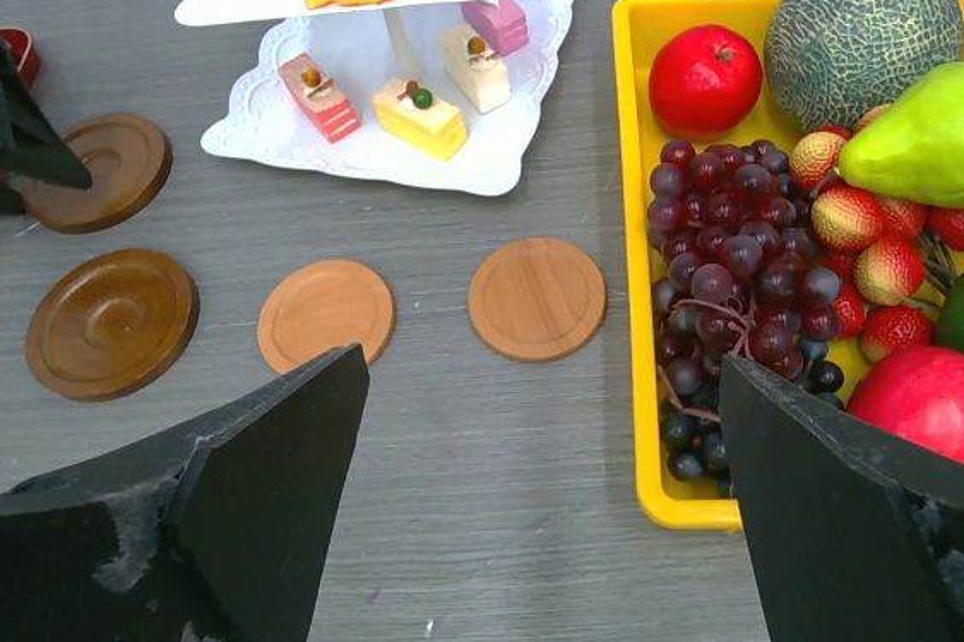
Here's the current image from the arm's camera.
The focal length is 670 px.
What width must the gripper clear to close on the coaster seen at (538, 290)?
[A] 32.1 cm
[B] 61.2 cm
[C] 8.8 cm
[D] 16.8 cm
C
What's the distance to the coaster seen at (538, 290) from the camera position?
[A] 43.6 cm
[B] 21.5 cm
A
